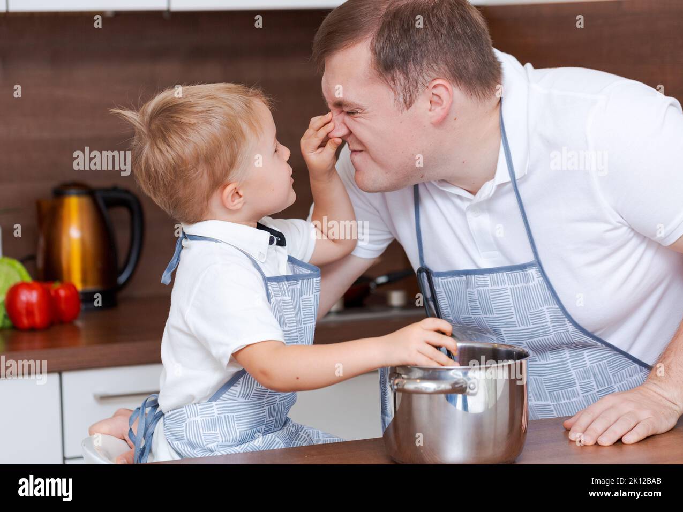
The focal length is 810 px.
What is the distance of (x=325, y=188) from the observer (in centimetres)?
130

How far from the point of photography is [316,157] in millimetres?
1253

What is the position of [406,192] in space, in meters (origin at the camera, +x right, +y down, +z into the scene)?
(0.11, -0.11, 1.38)

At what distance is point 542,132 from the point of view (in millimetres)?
1216

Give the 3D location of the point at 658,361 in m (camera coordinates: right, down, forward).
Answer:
(0.43, 0.14, 1.08)

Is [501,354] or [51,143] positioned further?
[51,143]

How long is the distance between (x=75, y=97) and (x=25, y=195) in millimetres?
294

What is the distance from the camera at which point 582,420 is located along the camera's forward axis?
3.19ft

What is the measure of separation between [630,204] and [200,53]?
4.66ft

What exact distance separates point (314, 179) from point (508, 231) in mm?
317

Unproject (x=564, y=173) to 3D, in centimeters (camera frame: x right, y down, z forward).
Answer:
(33, -12, 121)

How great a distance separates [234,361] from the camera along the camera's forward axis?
3.48ft

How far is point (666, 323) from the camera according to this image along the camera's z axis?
1.28 m

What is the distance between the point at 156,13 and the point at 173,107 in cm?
119

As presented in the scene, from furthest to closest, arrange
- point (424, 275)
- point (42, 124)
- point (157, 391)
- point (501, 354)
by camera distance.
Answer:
point (42, 124) → point (157, 391) → point (424, 275) → point (501, 354)

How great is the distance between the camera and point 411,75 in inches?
47.7

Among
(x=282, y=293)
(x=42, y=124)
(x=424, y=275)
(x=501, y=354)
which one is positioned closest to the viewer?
(x=501, y=354)

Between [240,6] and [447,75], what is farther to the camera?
[240,6]

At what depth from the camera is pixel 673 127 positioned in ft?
3.69

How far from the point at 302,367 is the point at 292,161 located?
4.78 ft

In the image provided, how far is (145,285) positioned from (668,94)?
143cm

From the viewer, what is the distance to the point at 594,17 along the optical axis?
163cm

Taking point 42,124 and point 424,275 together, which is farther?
point 42,124
